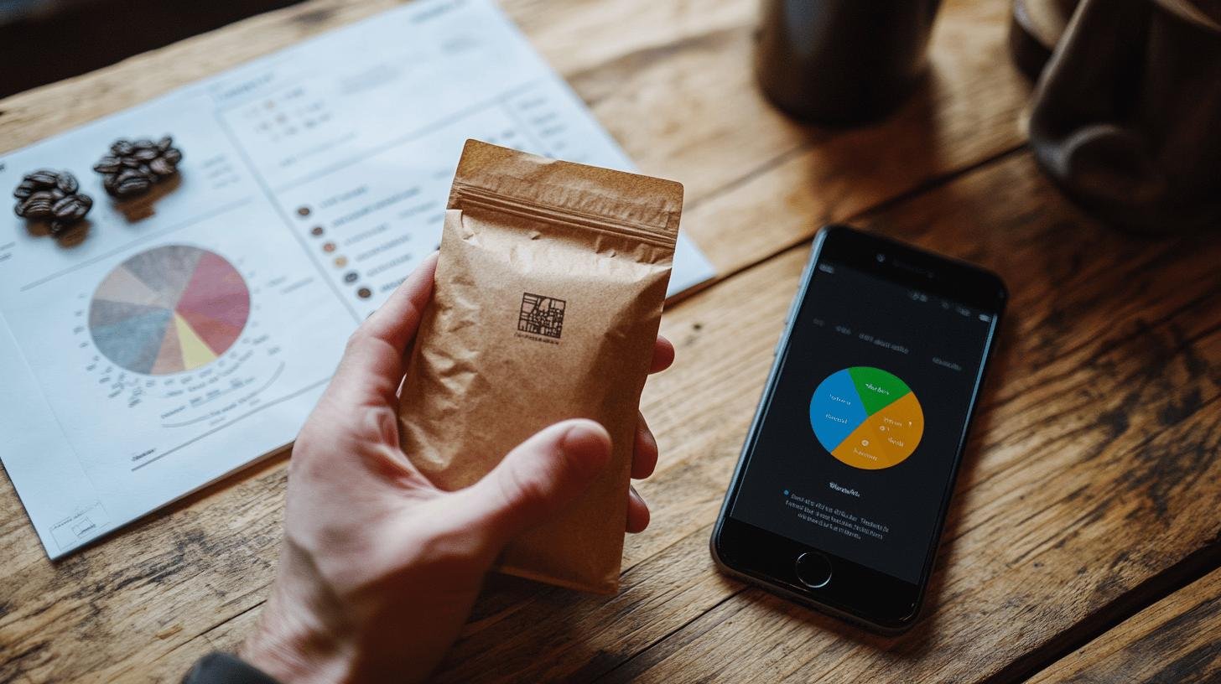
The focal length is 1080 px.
1. how long is the black smartphone at (862, 427) actually, not in the image
Give it in centimeters. Digits only.
12.7
2. the kraft paper coffee bag at (542, 339), width
Give it in centimeters. Digits only.
7.0
3. the black smartphone at (862, 427) how wide
Give it in centimeters. Digits only.
7.2
4. Any idea how far the black smartphone at (862, 427) is from the pile of coffee beans at (137, 165), in centimeters? Digits only.
29.0
5. Figure out the length of the kraft paper coffee bag at (542, 339). Give it in centimeters. Digits only.
12.6
6. Measure longest side of the pile of coffee beans at (137, 165). Give it in centimeters. Digits only.
3.3
